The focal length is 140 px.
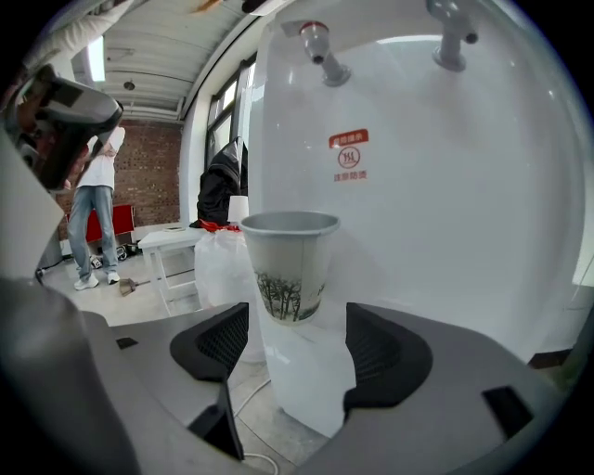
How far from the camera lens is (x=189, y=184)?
5.639 feet

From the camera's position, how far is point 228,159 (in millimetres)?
512

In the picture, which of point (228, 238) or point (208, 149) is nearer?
point (228, 238)

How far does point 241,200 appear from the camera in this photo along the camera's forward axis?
0.39m

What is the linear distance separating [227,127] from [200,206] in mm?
1749

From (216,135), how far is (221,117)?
339 mm

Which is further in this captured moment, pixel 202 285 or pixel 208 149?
pixel 208 149

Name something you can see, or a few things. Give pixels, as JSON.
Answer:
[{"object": "red tap", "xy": [317, 38]}, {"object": "white ledge", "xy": [306, 370]}, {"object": "paper cup", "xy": [290, 264]}]

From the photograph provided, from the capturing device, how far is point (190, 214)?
179.1 cm

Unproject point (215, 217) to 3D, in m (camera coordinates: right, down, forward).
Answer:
(-0.295, -0.064, 0.470)

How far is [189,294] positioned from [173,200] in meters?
2.67

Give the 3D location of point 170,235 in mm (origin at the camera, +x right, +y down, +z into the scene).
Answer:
(-529, 1, 472)

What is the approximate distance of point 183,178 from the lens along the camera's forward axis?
1.96 m

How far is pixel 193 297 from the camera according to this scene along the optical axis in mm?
736

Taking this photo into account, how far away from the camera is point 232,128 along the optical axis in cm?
125.2

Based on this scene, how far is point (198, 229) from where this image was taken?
0.64 m

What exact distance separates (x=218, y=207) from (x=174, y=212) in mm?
2933

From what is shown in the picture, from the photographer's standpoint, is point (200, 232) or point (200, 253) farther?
point (200, 232)
